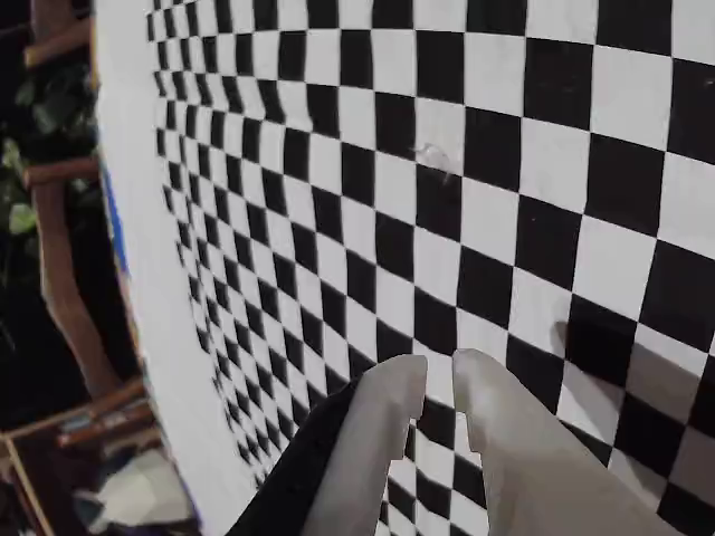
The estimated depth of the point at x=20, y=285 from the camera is 85.3 cm.
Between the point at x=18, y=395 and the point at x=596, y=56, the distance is 121.3 cm.
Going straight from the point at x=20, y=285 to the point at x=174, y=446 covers 46.0 cm.
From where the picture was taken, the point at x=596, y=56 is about 12.1 cm away.
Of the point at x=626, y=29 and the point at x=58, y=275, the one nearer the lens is the point at x=626, y=29.
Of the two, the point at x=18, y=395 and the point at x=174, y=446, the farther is the point at x=18, y=395.
